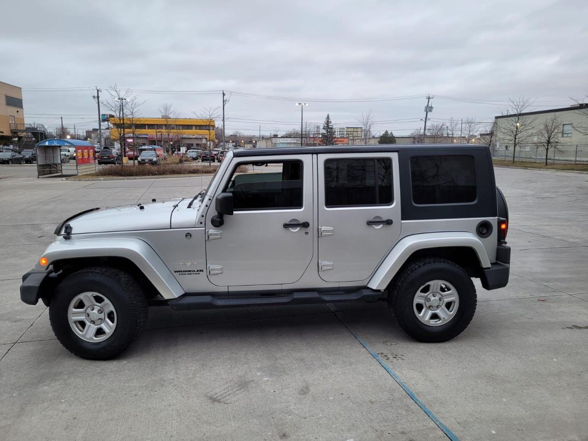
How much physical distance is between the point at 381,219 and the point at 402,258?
413mm

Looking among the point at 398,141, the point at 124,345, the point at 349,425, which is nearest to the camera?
the point at 349,425

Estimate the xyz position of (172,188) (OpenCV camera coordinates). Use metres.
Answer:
(-5.26, -1.39, 19.09)

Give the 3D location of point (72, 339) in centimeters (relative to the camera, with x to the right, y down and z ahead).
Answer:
(-197, 106, 391)

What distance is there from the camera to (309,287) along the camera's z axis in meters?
4.29

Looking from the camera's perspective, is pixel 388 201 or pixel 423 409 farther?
pixel 388 201

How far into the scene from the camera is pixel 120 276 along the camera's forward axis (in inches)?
155

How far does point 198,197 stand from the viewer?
193 inches

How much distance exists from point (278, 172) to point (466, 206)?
188 cm

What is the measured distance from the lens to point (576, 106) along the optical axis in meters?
47.5

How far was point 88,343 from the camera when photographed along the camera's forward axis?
3.92 metres

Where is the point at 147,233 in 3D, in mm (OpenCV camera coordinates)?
(-1326, 119, 3982)

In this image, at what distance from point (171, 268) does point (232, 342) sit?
98 cm

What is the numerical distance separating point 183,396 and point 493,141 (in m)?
65.9

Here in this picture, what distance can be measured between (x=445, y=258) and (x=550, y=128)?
53026 millimetres

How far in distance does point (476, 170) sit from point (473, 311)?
1.38 m

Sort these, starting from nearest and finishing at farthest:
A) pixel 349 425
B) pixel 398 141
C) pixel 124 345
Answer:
pixel 349 425
pixel 124 345
pixel 398 141

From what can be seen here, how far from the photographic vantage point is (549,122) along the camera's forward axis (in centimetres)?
5116

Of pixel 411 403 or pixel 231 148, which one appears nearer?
pixel 411 403

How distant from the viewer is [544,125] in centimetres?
5097

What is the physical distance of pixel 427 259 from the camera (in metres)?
4.30

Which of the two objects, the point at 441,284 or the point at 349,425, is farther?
the point at 441,284

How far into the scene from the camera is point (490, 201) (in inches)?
171
